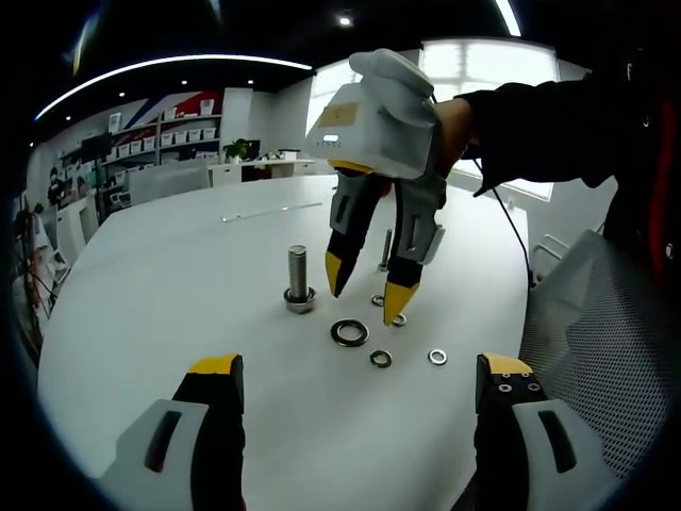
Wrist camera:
Does the gap between the lens and the surface at (314, 117) exceed 5 meters? Return a boolean.
Answer: False
What depth does the camera see the surface at (369, 67) at? In meters, please.
Answer: 0.083 meters.
Need the closer of the surface at (219, 362) and the surface at (529, 305) to the camera.
Answer: The surface at (219, 362).
dist the surface at (529, 305) to the surface at (369, 67)? In meters, please.
Answer: 0.383 meters.
How far is the surface at (219, 362) from the surface at (303, 313)? In meters, please.
Answer: 0.146 meters.
Compared with the surface at (186, 147), is the surface at (303, 313) closer to the camera? Return a boolean.
Answer: True
Depth estimate for the surface at (223, 259), please. In meters, please.
Answer: 0.314 meters.
